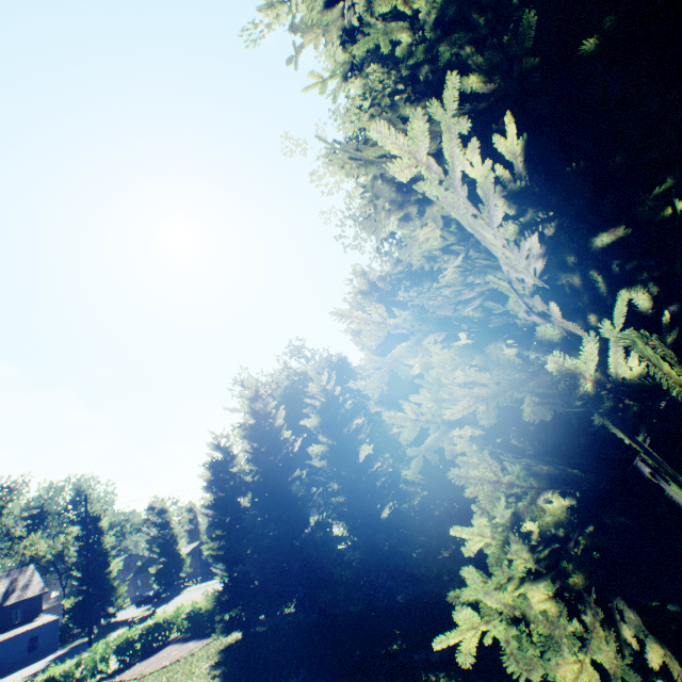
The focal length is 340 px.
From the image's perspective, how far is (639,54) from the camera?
148 inches

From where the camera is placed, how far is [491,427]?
6352 millimetres

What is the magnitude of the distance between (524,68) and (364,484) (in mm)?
16961

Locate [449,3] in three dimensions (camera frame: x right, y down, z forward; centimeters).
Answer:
(146, -457, 462)

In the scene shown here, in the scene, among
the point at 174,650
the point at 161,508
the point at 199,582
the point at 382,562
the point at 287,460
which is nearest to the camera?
the point at 382,562

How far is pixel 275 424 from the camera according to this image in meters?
23.0

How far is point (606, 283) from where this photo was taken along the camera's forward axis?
4137 mm

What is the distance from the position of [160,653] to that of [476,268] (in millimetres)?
31762

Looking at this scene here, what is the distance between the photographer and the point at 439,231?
319 inches

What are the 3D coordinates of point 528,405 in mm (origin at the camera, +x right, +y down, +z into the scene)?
(2470, 852, 4504)

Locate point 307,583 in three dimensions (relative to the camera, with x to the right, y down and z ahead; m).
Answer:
(-1.85, 13.34, 18.77)

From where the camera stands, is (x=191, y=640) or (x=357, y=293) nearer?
(x=357, y=293)

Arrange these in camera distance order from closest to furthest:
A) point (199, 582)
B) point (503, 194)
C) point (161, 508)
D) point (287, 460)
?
point (503, 194) → point (287, 460) → point (199, 582) → point (161, 508)

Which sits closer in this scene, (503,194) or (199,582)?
(503,194)

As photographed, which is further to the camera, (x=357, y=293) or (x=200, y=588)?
(x=200, y=588)

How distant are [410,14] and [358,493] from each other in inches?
699

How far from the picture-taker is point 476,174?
367cm

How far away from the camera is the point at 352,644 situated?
1386 cm

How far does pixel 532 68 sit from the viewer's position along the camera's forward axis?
413 cm

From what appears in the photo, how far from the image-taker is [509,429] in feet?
22.7

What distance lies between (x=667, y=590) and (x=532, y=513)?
4.17 ft

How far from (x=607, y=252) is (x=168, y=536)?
79935mm

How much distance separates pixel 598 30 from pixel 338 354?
138 ft
